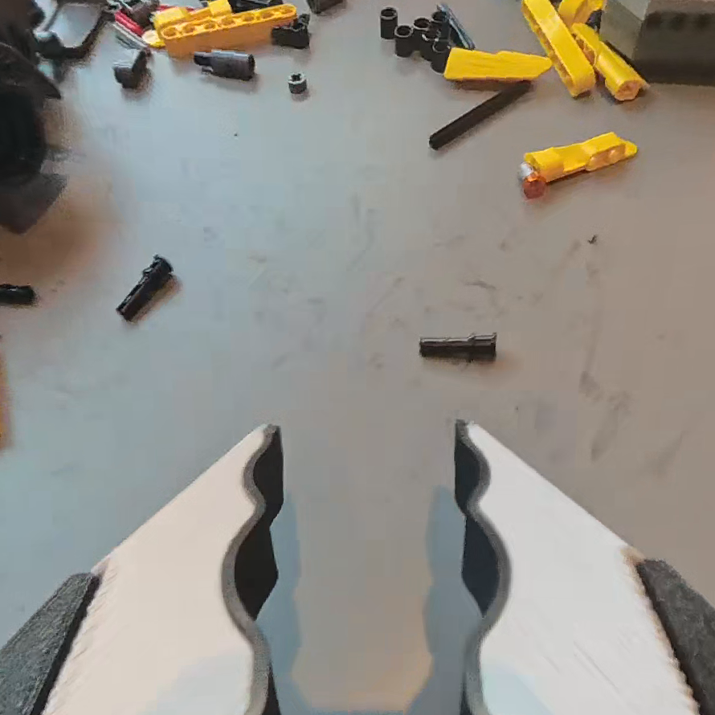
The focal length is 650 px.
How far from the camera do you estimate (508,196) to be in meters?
0.24

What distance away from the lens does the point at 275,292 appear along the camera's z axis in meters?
0.23

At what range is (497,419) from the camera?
19.4 cm

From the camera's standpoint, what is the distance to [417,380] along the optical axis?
204 millimetres

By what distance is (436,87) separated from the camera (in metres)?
0.28

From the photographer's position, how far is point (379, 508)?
0.18 meters

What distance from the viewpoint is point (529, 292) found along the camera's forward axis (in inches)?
8.64

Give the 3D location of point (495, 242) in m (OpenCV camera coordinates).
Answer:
(0.048, -0.036, 0.233)

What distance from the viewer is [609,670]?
71mm

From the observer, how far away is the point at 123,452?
199mm
